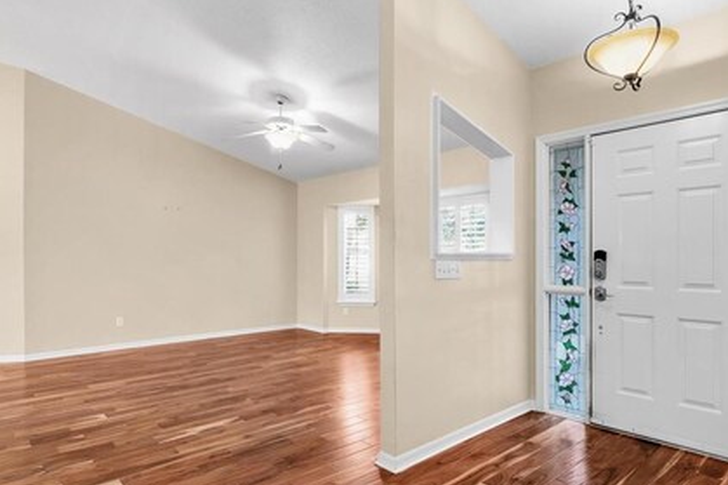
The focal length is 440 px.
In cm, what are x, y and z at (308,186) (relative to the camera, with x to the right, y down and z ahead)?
(-103, -100, 801)

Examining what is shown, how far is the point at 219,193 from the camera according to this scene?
23.2 feet

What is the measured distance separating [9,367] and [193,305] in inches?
91.7

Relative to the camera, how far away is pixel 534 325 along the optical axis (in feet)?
11.6

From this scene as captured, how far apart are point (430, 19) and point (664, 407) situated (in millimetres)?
2903

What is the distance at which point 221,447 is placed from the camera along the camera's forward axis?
2784mm

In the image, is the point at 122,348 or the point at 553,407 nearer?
the point at 553,407

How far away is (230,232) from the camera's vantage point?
7.18 metres

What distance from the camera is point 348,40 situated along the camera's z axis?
12.0 ft

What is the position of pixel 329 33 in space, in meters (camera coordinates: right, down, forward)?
(-0.29, -1.69, 3.59)

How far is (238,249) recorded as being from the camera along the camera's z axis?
7.29m

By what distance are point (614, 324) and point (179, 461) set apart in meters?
3.03

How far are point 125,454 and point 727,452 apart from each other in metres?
3.67

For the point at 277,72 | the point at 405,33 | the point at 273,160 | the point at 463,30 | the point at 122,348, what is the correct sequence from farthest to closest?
the point at 273,160 → the point at 122,348 → the point at 277,72 → the point at 463,30 → the point at 405,33

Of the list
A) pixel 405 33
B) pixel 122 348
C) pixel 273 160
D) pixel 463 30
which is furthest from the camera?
pixel 273 160

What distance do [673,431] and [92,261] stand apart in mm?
6448

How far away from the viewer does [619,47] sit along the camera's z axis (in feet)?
7.21

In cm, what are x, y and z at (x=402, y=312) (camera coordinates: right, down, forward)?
(21, 40, 248)

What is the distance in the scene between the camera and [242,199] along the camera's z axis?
7346 millimetres

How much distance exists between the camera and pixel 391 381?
2446 mm

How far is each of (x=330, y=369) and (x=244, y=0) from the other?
3.63 metres

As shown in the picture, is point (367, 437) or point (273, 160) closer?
point (367, 437)
